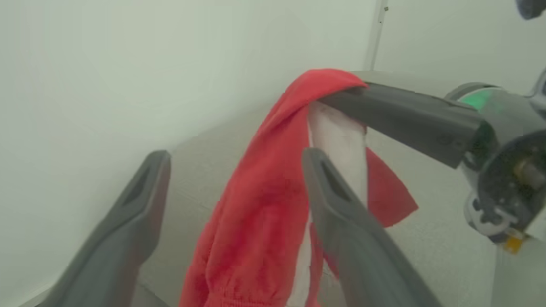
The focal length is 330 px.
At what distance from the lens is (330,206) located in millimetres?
91

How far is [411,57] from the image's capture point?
1419 mm

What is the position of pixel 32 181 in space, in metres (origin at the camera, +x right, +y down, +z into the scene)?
(-0.428, 0.052, 0.553)

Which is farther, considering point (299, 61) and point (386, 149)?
point (299, 61)

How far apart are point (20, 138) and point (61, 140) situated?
71mm

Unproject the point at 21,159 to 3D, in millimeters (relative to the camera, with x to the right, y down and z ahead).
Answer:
(-426, 12, 522)

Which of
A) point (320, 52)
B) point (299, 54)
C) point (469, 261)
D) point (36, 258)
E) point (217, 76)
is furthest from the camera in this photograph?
point (320, 52)

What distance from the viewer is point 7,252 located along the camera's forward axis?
55.6 centimetres

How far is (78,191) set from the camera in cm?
64.1

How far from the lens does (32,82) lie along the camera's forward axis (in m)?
0.493

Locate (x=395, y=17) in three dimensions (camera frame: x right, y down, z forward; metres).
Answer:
(0.515, -0.570, 1.392)

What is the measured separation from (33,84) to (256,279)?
21.06 inches

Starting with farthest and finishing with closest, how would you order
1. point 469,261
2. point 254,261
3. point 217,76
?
point 217,76 → point 469,261 → point 254,261

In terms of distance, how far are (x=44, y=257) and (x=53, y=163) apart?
20.2cm

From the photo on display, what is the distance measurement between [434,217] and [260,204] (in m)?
0.396

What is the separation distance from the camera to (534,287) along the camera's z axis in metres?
0.841

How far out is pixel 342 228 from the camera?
0.087 metres

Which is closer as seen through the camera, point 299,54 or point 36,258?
point 36,258

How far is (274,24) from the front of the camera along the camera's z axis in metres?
0.989

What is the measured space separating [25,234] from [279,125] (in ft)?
2.087

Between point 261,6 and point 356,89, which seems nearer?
point 356,89

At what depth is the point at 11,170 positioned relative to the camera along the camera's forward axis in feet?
1.689

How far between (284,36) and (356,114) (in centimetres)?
95.5
